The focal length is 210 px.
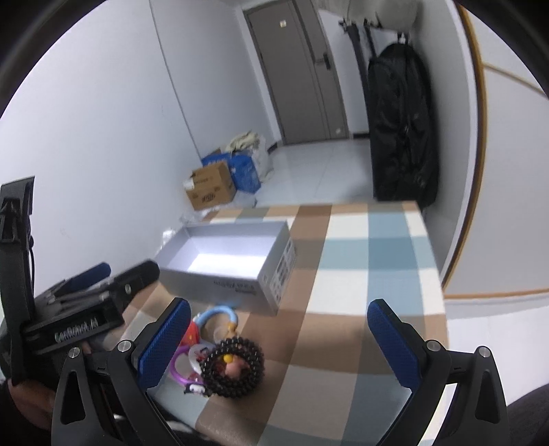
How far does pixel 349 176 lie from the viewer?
4.663ft

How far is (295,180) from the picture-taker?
5.145 ft

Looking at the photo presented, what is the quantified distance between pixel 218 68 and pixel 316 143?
1.407 metres

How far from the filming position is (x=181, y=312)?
92mm

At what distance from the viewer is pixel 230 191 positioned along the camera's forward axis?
1.221 metres

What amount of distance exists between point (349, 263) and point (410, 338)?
0.626ft

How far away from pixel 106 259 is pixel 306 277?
1011mm

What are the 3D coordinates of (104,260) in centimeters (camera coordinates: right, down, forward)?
(-84.6, 10.8, 75.2)

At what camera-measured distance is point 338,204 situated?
0.369m

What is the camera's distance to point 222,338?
0.692 feet

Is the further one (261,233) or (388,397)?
(261,233)

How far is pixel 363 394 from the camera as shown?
0.129 meters

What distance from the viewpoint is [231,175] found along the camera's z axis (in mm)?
1334

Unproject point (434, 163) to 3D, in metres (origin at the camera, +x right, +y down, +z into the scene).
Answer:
(0.352, -0.170, 0.366)

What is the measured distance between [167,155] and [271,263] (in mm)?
1221

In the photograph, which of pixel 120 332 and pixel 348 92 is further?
pixel 348 92

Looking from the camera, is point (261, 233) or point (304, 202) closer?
point (261, 233)
